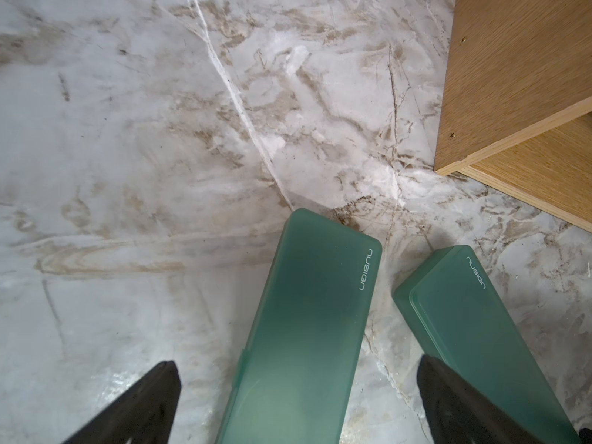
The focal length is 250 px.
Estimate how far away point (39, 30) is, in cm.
15.5
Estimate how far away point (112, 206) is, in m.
0.154
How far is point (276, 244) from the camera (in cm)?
17.9
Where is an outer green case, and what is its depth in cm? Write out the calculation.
Position in the image: (292, 384)
Edges: (253, 324), (358, 355)
Size in pixels = √((358 − 253)² + (355 − 324)²) = 109 px
Real size ≈ 6.7 cm
Distance = focal length × real size / size in pixels = 250 × 6.7 / 109 = 15.4 cm
